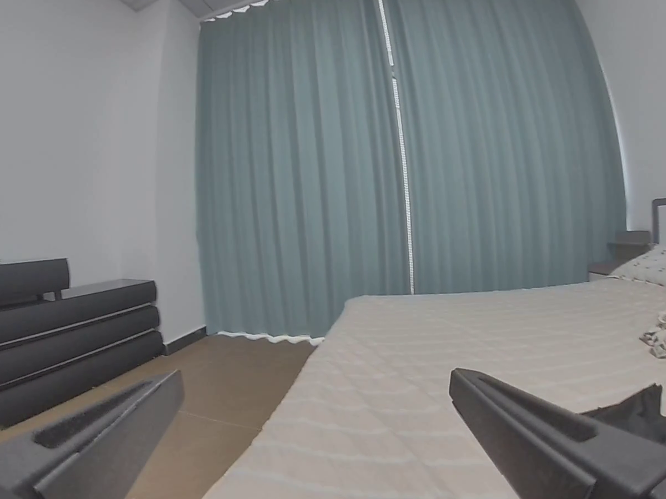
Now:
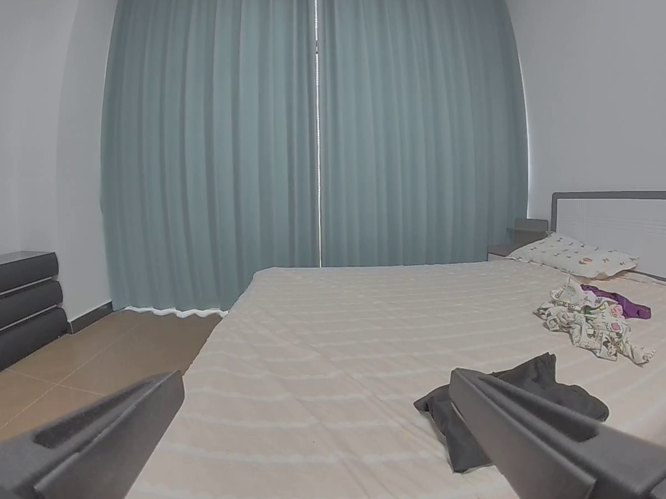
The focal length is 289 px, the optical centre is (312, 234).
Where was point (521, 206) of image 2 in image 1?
[621, 217]
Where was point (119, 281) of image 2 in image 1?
[213, 307]
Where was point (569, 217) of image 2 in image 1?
out of view
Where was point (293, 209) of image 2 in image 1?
[383, 236]
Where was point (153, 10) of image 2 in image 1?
[231, 54]
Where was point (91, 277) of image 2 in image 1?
[189, 305]
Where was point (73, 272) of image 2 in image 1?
[171, 299]
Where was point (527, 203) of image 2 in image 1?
[627, 214]
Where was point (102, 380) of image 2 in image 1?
[195, 401]
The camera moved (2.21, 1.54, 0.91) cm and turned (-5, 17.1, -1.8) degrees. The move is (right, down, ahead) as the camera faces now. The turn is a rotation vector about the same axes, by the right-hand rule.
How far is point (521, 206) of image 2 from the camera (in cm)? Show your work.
In image 1: (621, 217)
Lens distortion: too large to triangulate
Depth ≈ 199.6 cm
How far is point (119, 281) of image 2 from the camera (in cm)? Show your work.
In image 1: (213, 307)
Lens distortion: too large to triangulate
Depth ≈ 196.7 cm
